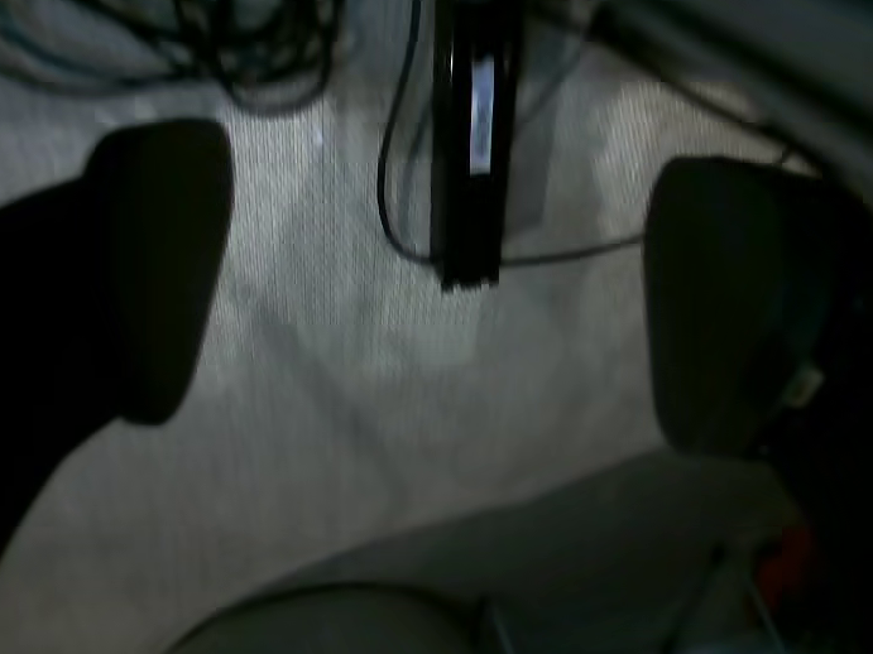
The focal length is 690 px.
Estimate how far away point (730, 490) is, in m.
1.343
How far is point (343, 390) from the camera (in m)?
0.903
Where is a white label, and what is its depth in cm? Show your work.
Position in the image: (484, 68)
Edges: (480, 173), (483, 61)
Size in the image = sqrt((483 - 480)**2 + (173 - 61)**2) = 112 px
Physical size ~ 10.8 cm
Distance = focal length * physical size / size in the image = 690 * 10.8 / 112 = 66.5 cm
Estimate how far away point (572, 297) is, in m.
0.912
